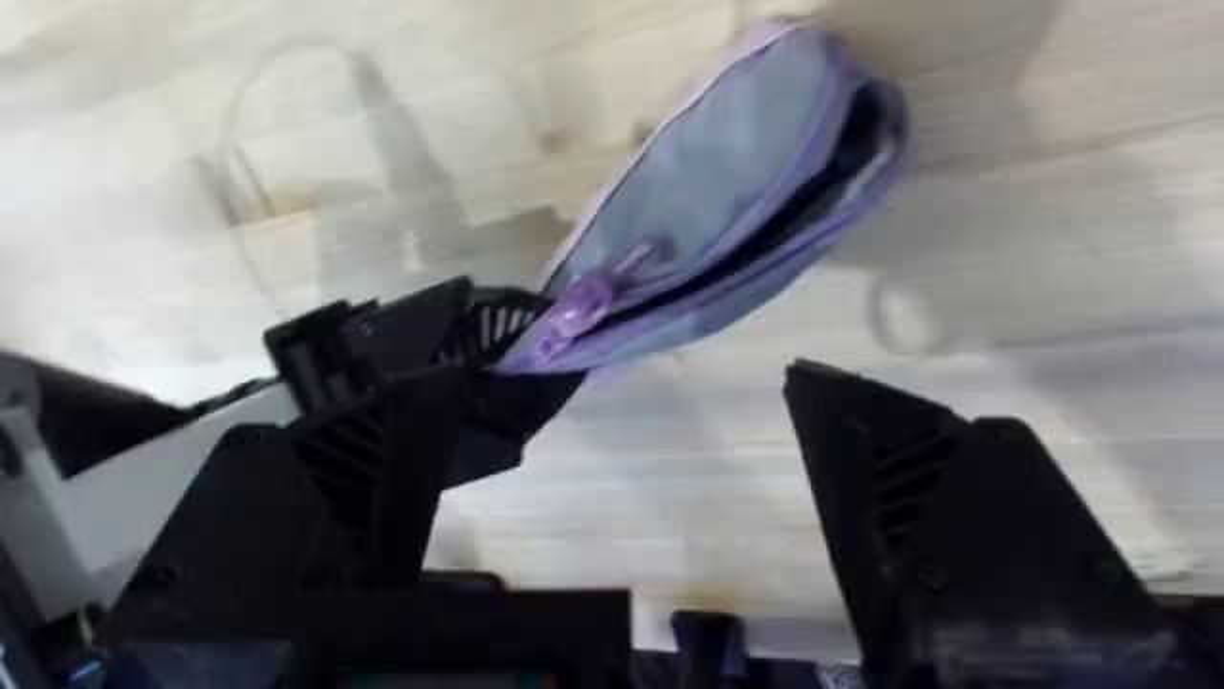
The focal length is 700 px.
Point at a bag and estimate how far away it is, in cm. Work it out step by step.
Location: (744, 173)
Edge pixels: (560, 372), (863, 69)
Span in pixels = √((863 - 560)² + (372 - 69)²) = 429 px
Physical span ≈ 16.6 cm
Distance = focal length × physical span / span in pixels = 700 × 16.6 / 429 = 27.1 cm
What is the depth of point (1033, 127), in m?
0.289
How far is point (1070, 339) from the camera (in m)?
0.323
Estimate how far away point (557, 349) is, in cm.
29.2
